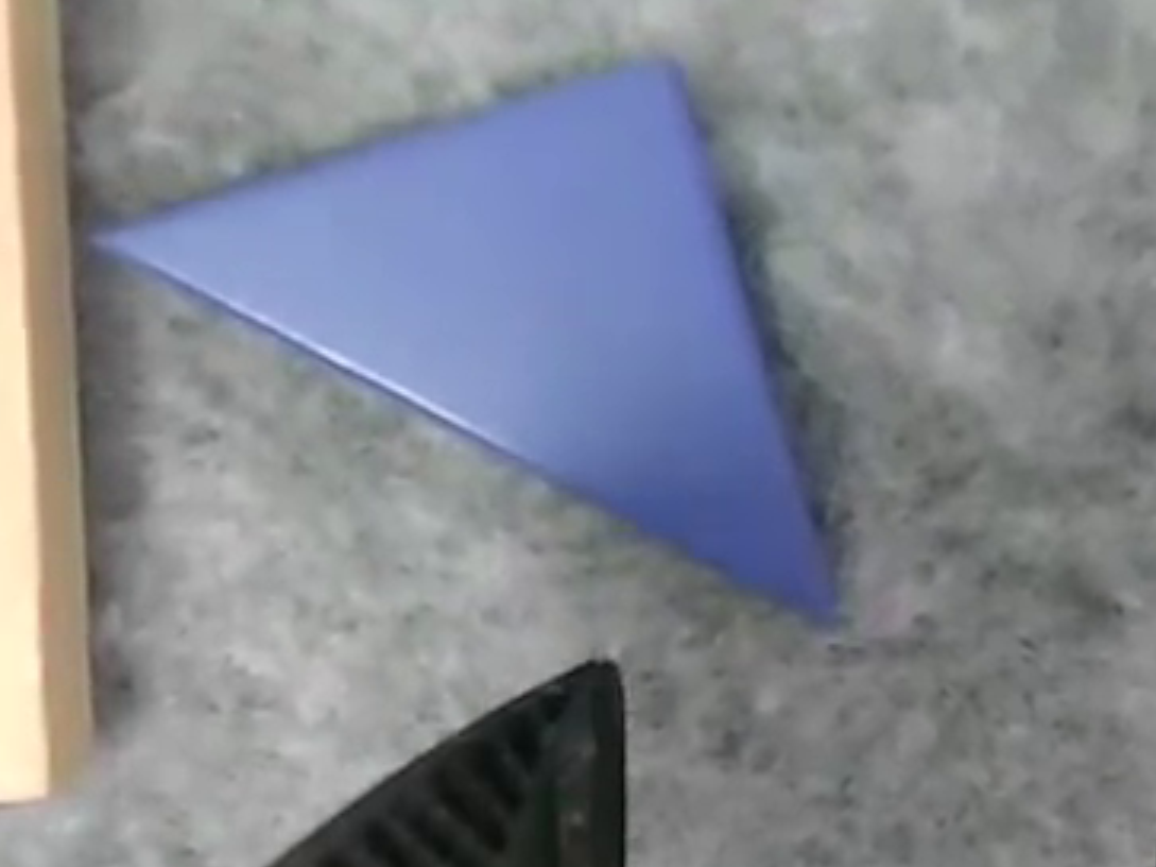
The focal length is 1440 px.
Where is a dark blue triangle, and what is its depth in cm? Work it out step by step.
Location: (511, 339)
Endpoints: (462, 432), (655, 61)
Span in pixels = sqrt((655 - 462)^2 + (432 - 61)^2) = 418 px
Real span: about 3.4 cm
Depth = focal length * real span / span in pixels = 1440 * 3.4 / 418 = 11.7 cm
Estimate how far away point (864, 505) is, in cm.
12.9
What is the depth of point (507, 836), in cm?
10.3
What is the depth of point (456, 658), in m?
0.131
